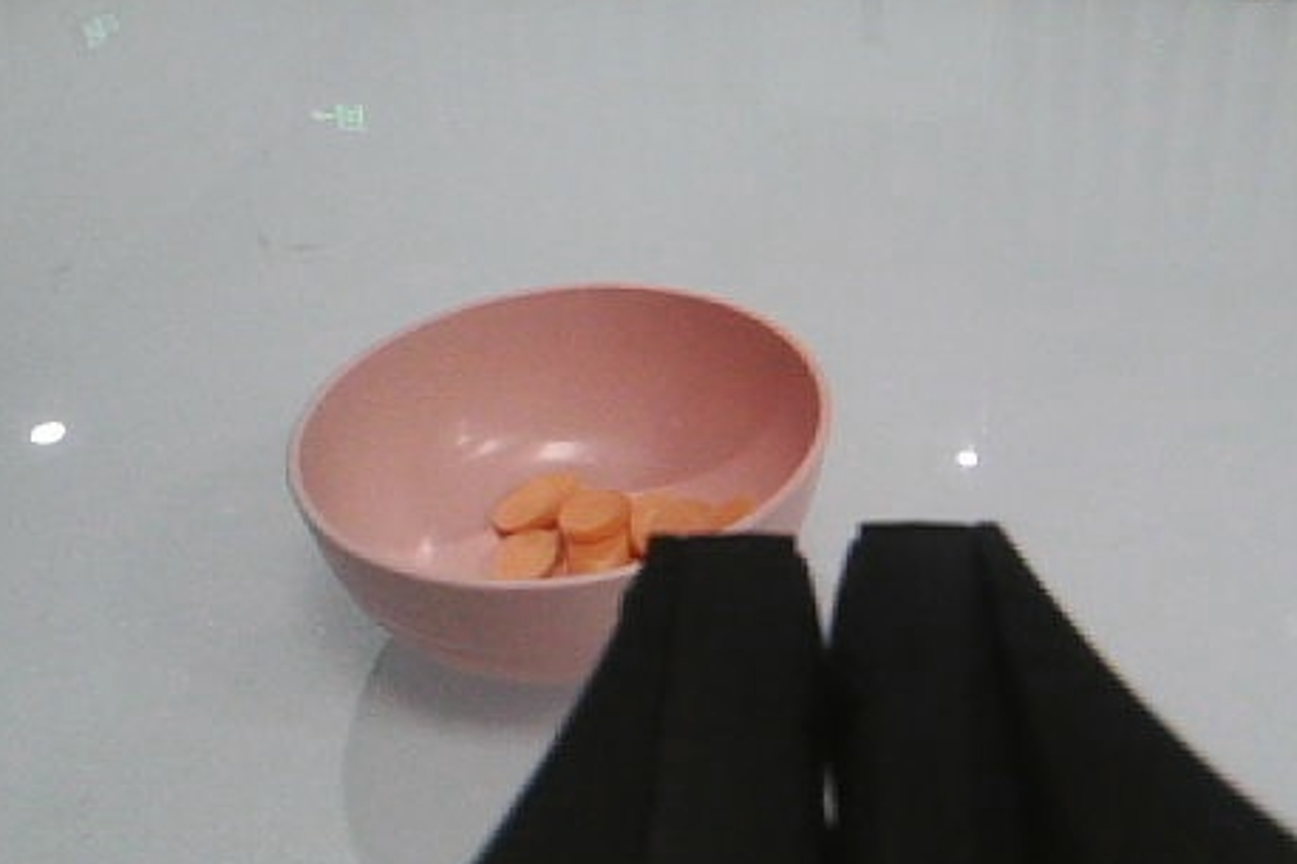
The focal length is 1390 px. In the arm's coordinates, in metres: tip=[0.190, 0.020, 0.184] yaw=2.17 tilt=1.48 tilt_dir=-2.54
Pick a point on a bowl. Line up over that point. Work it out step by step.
Bowl: at (635, 386)
Going straight down, the gripper lands at: (829, 636)
Error right in the picture ≈ -0.060 m
Error up in the picture ≈ 0.271 m
Picture right, in the arm's axes = (cos(yaw), sin(yaw)) = (cos(2.17), sin(2.17)) = (-0.564, 0.826)
Picture up, in the arm's axes = (-sin(yaw), cos(yaw)) = (-0.826, -0.564)
Move = error right * picture right + error up * picture up = -0.060 * (-0.564, 0.826) + 0.271 * (-0.826, -0.564) = (-0.190, -0.202) m
Goal = tip + move = (0.190, 0.020) + (-0.190, -0.202) = (0.000, -0.182) m
Length of the move = sqrt((-0.190)^2 + (-0.202)^2) = 0.277 m
Lined up before moving (within 0.02 m)? 0.277 >= 0.02, so no
